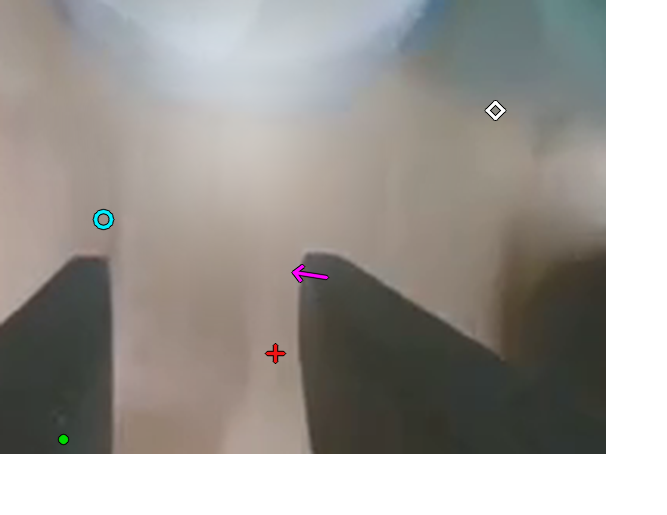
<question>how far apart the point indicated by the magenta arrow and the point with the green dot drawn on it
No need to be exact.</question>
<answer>29 cm</answer>
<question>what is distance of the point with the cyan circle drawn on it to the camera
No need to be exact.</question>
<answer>33 cm</answer>
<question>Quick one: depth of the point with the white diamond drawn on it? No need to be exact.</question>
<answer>37 cm</answer>
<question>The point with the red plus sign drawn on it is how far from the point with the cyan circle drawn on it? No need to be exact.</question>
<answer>7 cm</answer>
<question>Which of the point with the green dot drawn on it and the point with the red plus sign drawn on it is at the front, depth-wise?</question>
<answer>the point with the green dot drawn on it</answer>
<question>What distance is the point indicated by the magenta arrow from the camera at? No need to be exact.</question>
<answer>35 cm</answer>
